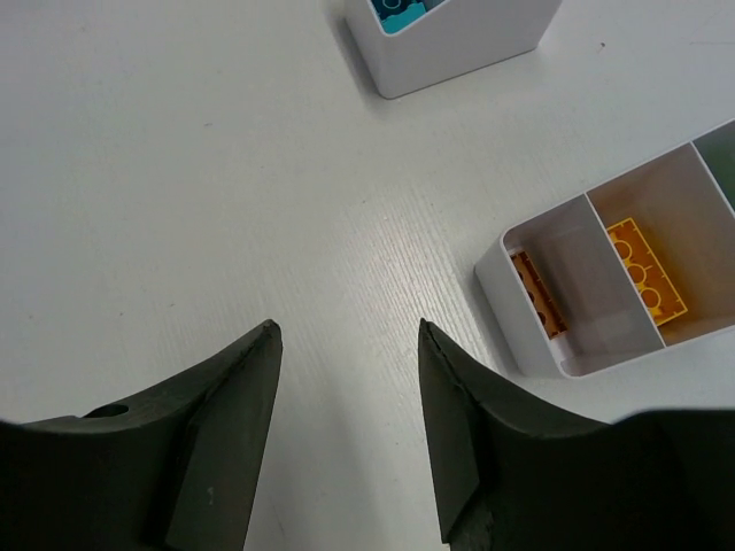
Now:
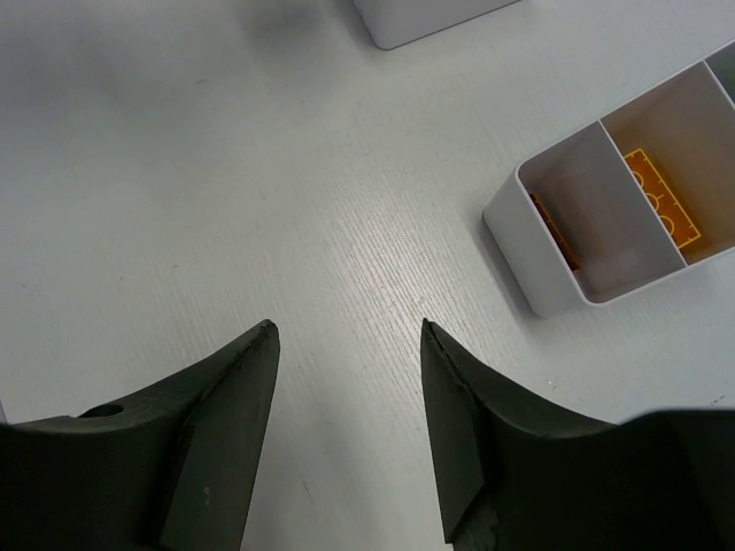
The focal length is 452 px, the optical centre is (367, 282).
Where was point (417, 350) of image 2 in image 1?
[400, 401]
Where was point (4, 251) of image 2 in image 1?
[14, 282]
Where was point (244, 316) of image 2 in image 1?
hidden
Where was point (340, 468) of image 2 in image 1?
[317, 515]
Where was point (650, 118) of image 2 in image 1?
[641, 189]
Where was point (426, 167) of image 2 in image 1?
[421, 217]
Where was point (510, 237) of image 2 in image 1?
[497, 295]
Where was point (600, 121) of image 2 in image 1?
[585, 194]
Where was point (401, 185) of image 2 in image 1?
[395, 235]
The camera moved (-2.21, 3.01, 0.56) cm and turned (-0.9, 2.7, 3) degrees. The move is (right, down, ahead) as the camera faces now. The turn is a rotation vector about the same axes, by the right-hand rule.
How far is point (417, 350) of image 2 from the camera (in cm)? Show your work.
Same point in image 1: (400, 401)
Lens distortion: small
Corrected for the turn = (400, 401) rotated by (0.9, -2.7, -3) degrees = (385, 392)
Shift in y = 392 - 350 = 42 px
Pixels from centre = 392 - 282 = 110 px
Depth = (focal length * move down - pixels from centre * move ahead) / shift = (452 * 3.01 - 110 * 0.56) / 42 = (1360.52 - 61.6) / 42 = 1298.92 / 42 = 30.9 cm
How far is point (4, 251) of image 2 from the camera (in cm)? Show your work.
Same point in image 1: (14, 282)
Lens distortion: small
Corrected for the turn = (14, 282) rotated by (0.9, -2.7, -3) degrees = (-21, 295)
Shift in y = 295 - 251 = 44 px
Pixels from centre = 295 - 282 = 13 px
Depth = (focal length * move down - pixels from centre * move ahead) / shift = (452 * 3.01 - 13 * 0.56) / 44 = (1360.52 - 7.28) / 44 = 1353.24 / 44 = 30.8 cm
